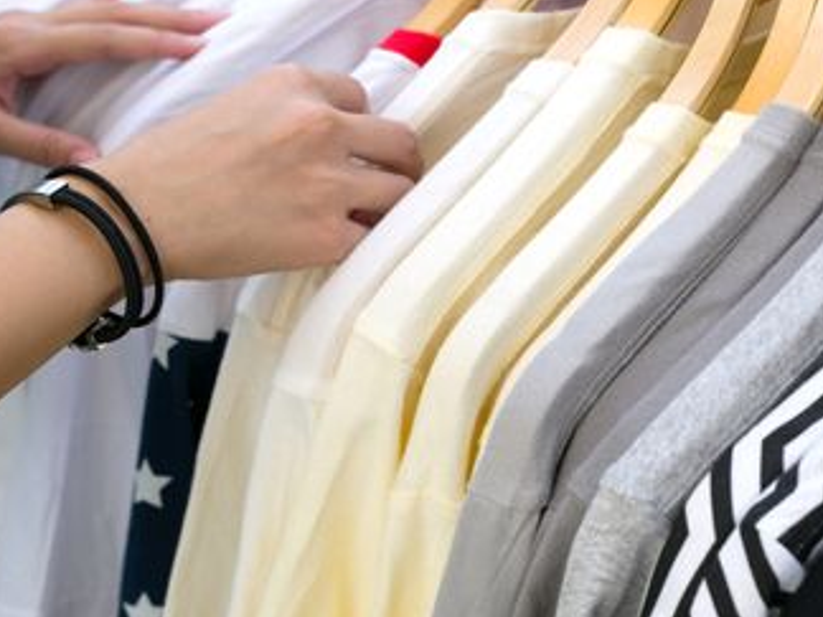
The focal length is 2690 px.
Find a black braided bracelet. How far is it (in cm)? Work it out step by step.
Pixel: (118, 247)
Endpoints: (59, 181), (128, 331)
Apparent span = sqrt((128 - 59)^2 + (331 - 181)^2) = 165 px
Actual span ≈ 7.4 cm
Distance = focal length * actual span / apparent span = 2690 * 7.4 / 165 = 120.6 cm
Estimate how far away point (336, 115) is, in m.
1.246
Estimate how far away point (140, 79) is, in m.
1.404
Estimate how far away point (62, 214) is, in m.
1.201
